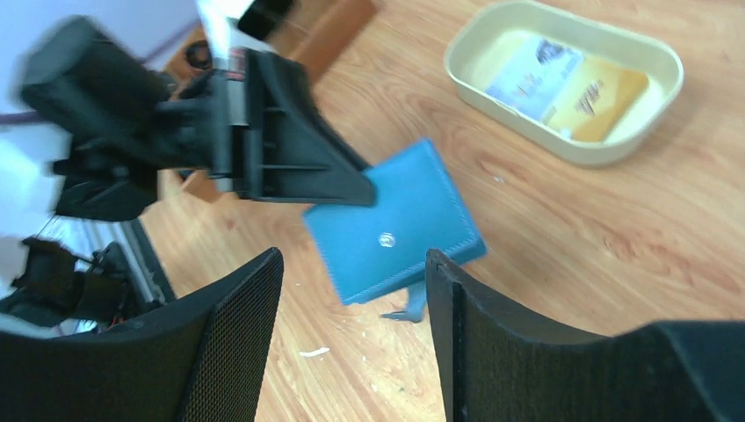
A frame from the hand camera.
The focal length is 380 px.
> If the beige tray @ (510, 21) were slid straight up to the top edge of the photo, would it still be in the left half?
No
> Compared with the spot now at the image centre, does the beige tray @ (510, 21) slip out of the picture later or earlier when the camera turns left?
Earlier
